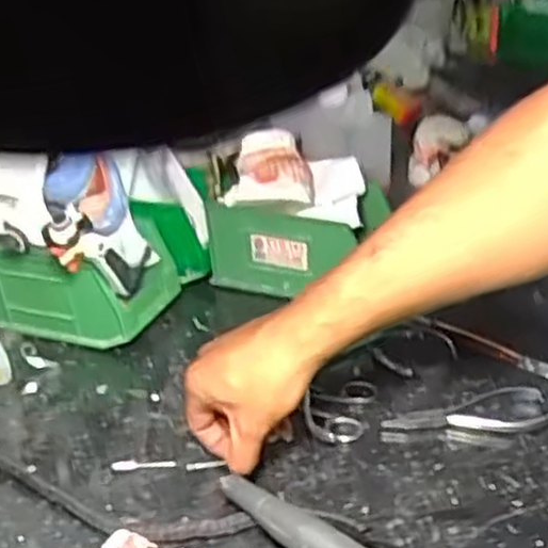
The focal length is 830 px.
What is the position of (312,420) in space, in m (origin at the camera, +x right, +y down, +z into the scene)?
(0.030, 0.114, 0.633)

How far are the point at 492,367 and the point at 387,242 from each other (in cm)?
23.9

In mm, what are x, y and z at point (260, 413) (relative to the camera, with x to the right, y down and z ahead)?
(-9, 92, 541)

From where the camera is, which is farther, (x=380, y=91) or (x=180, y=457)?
(x=380, y=91)

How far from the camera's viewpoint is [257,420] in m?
0.54

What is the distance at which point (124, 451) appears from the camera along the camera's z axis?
62.3 cm

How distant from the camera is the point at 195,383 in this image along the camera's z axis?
1.871 ft

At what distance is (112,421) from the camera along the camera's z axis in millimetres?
666

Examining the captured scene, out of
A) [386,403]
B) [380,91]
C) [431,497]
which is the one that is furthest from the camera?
[380,91]

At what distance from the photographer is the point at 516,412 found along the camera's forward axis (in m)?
0.64

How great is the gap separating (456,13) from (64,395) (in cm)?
102.4

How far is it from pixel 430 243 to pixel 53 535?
316 millimetres

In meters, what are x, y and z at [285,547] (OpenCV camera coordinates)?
(0.007, 0.176, 0.519)

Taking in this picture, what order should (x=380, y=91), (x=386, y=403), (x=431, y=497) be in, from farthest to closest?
1. (x=380, y=91)
2. (x=386, y=403)
3. (x=431, y=497)

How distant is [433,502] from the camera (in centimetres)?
55.7

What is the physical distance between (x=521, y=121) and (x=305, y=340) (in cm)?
18.1

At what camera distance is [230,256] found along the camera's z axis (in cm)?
145.5

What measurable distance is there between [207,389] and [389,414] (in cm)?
16.0

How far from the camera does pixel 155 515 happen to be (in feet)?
1.84

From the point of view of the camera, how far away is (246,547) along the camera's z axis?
529mm

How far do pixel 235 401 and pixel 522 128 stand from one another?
0.24 m
